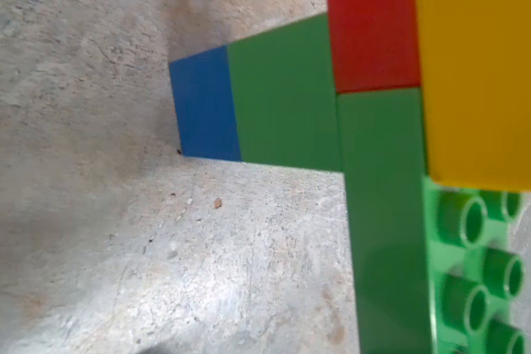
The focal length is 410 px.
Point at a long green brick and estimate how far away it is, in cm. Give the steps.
Pixel: (438, 274)
Endpoints: (354, 267), (508, 252)
Size in the image = sqrt((508 - 354)^2 + (267 - 252)^2) = 155 px
Real size ≈ 2.9 cm
Depth = focal length * real size / size in the image = 410 * 2.9 / 155 = 7.7 cm
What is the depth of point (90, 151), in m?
0.127
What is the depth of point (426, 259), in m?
0.071
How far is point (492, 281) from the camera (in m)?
0.078
